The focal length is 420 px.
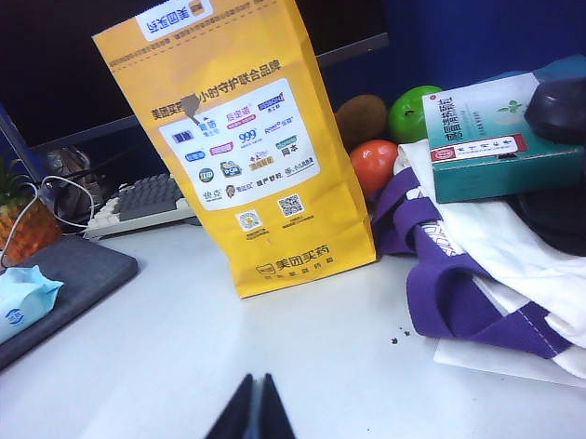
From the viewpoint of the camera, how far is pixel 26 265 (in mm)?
700

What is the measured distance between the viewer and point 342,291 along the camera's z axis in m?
0.402

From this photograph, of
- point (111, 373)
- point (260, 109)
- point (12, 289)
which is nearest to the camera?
point (260, 109)

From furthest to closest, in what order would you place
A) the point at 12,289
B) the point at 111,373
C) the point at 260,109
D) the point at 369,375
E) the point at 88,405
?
the point at 12,289 → the point at 111,373 → the point at 88,405 → the point at 260,109 → the point at 369,375

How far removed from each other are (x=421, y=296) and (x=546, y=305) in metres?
0.073

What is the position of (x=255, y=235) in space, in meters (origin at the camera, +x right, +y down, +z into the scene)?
(-0.035, 0.015, 0.397)

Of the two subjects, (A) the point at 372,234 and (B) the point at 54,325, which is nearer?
(A) the point at 372,234

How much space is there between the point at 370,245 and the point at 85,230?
0.576 m

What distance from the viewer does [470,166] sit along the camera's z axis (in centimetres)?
33.0

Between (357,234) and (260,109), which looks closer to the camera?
(260,109)

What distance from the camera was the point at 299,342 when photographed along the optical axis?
0.362 metres

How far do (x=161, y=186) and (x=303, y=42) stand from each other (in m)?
0.490

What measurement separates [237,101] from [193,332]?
23.3cm

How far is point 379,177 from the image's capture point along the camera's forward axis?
0.489 m

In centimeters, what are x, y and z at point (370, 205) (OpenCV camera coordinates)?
(8.4, -1.6, 45.6)

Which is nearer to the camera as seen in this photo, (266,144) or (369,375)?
(369,375)

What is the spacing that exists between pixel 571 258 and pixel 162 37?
1.081 ft

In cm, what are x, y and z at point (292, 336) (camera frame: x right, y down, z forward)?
(0.0, 10.3, 37.2)

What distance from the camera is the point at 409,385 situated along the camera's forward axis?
289mm

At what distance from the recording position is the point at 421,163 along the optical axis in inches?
16.27

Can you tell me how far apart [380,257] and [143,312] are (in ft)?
0.920

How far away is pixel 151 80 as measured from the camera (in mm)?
331

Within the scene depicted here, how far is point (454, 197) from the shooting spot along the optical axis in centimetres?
35.2
